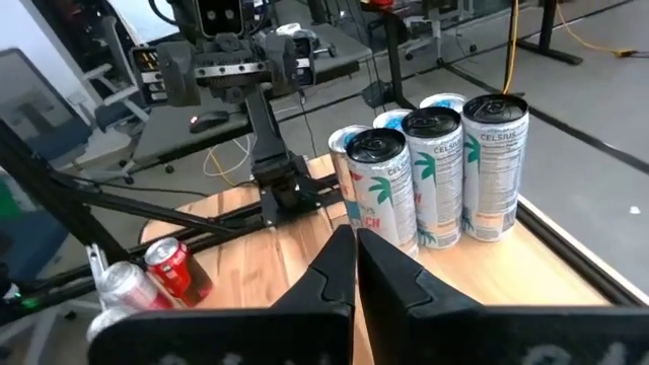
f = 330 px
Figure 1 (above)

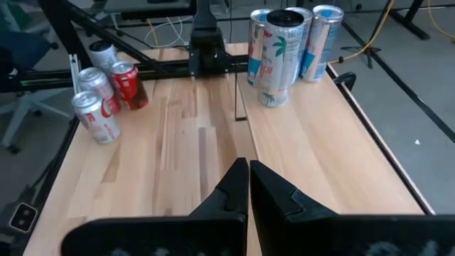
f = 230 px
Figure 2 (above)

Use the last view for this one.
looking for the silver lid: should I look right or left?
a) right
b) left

b)

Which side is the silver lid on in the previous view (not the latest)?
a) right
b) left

b)

